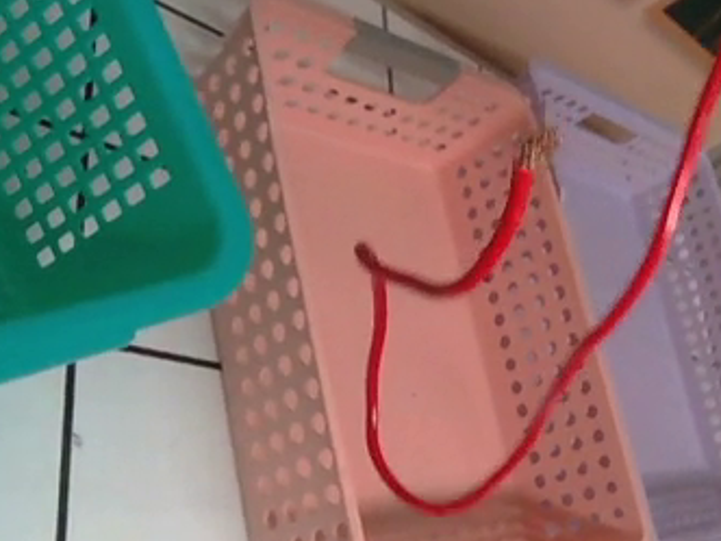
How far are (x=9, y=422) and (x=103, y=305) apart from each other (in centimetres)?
10.7

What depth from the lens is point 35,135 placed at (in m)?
0.356

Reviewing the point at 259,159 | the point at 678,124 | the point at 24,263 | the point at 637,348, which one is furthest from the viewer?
the point at 678,124

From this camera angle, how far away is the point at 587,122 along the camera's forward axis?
2.167ft

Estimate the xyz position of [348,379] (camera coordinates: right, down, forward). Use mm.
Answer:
(-6, 58, 462)

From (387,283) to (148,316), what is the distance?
0.243m

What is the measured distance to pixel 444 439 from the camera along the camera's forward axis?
48.9 centimetres

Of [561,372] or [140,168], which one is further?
[561,372]

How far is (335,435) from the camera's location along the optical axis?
1.096 ft

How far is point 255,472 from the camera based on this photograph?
38.3 centimetres

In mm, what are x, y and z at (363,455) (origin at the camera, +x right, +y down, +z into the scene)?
(2, 97, 448)

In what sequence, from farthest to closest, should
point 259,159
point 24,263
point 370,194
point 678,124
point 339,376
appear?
point 678,124 → point 370,194 → point 339,376 → point 259,159 → point 24,263

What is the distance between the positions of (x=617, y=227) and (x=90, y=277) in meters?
0.508

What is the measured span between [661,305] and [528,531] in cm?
31.1

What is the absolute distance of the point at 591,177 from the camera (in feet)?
2.347

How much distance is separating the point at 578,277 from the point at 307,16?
209mm

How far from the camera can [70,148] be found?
0.347 metres

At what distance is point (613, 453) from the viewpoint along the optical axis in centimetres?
46.6

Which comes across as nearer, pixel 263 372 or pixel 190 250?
pixel 190 250

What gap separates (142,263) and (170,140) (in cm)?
4.5

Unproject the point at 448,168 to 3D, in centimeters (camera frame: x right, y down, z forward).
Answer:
(6.0, -6.8, 58.0)

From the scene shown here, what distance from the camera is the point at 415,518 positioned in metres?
0.453

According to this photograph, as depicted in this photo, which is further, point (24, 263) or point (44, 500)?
point (24, 263)
